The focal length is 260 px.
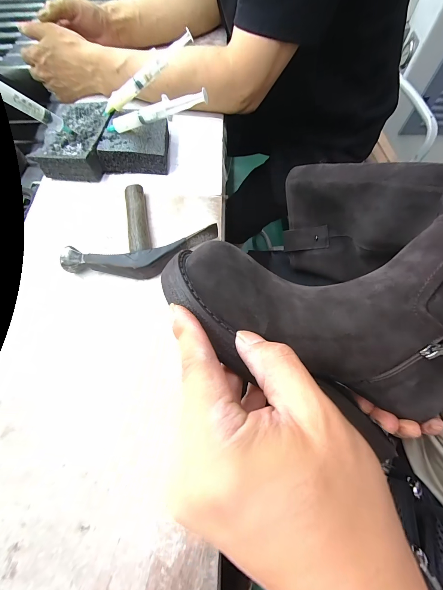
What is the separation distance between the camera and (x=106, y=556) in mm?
187

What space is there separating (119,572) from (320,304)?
0.779 feet

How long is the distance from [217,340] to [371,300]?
0.107m

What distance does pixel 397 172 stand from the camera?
0.753 ft

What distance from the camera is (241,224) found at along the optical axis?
2.372 ft

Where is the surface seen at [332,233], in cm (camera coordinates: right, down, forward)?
(16.9, -9.3, 39.2)

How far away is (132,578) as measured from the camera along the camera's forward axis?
182 mm

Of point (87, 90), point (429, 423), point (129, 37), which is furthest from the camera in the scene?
point (129, 37)

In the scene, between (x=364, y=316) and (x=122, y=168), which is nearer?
(x=364, y=316)

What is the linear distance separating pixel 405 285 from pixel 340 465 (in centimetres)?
12.4

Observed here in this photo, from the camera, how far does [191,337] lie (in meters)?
0.136

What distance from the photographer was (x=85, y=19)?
43.4cm

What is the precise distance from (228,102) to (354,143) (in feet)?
1.217

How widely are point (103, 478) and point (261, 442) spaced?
18.3 cm

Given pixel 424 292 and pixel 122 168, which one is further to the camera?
pixel 122 168

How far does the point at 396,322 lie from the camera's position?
0.171 metres

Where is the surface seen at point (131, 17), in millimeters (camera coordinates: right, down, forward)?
(-162, -502, 464)

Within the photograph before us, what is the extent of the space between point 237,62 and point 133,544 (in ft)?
1.744

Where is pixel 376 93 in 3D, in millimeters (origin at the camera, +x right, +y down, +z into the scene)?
(329, -426, 544)

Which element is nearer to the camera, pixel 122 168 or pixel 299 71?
pixel 122 168

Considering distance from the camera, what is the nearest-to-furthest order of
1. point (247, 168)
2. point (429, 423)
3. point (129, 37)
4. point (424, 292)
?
point (424, 292) < point (429, 423) < point (129, 37) < point (247, 168)

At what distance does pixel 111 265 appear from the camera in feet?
0.891

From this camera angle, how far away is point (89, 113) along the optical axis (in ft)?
1.228
